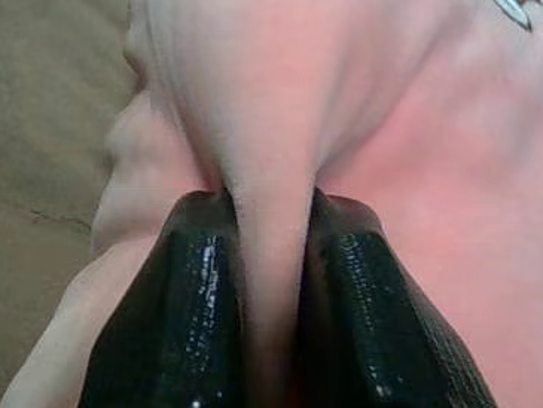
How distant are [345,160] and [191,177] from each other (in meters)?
0.03

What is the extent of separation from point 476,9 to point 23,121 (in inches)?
9.60

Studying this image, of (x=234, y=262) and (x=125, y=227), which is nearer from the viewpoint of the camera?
(x=234, y=262)

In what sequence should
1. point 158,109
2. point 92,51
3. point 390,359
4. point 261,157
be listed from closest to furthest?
point 390,359 → point 261,157 → point 158,109 → point 92,51

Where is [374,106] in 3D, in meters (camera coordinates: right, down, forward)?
(0.019, -0.018, 0.112)

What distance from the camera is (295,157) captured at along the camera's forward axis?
0.09 meters

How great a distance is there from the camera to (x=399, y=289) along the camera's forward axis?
0.07 m

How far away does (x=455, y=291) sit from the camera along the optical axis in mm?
110

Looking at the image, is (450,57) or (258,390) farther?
(450,57)

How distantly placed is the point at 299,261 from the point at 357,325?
15 millimetres

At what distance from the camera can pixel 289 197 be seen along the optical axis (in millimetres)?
82

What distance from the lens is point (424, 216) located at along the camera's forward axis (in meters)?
0.12

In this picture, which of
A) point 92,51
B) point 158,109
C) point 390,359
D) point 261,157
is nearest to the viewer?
point 390,359

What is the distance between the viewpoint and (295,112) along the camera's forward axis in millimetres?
90

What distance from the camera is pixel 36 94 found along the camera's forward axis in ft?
1.07

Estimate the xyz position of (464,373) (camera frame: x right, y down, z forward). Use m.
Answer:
(0.020, 0.017, 0.067)

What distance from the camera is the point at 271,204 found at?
0.08m

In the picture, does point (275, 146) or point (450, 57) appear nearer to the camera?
point (275, 146)

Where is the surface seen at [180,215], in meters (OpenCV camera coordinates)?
(-0.011, 0.001, 0.075)

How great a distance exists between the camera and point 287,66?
9.4cm

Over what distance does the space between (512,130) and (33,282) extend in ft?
0.74

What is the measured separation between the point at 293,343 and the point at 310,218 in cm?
1.6

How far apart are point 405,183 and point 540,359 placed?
0.04 m
